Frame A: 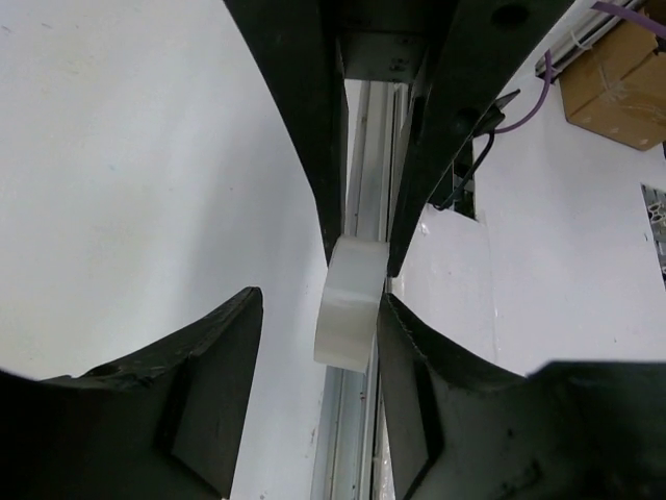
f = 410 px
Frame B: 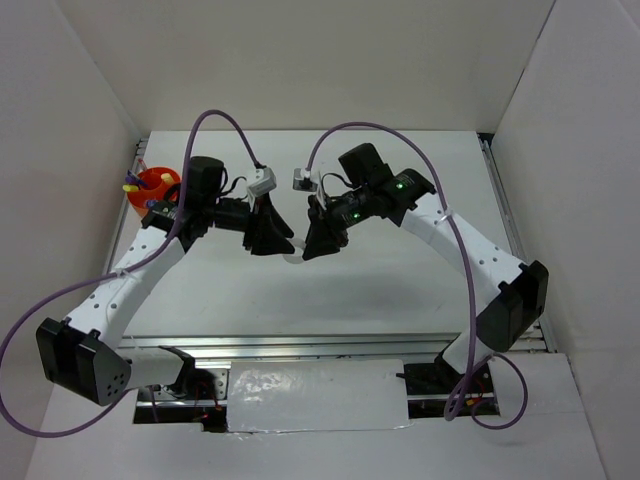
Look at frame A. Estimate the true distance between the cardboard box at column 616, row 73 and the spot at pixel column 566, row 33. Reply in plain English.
4.5 inches
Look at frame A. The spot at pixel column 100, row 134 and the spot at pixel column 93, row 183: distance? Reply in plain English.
I'd say 2.3 inches.
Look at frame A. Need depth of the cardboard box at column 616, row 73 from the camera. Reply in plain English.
25.6 inches from the camera.
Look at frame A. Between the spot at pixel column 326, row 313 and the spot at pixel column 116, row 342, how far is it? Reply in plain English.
About 11.7 inches, straight-line.
